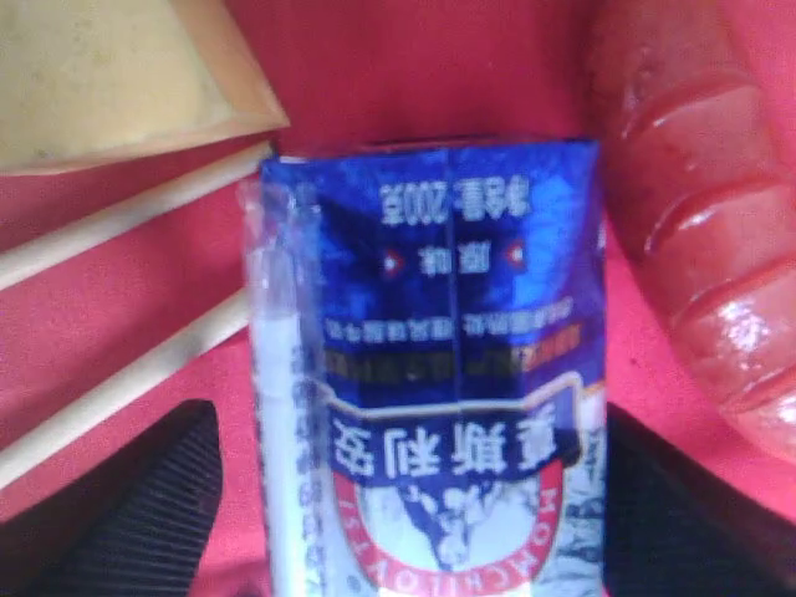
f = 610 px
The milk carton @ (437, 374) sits 4 cm from the gripper's fingertips.
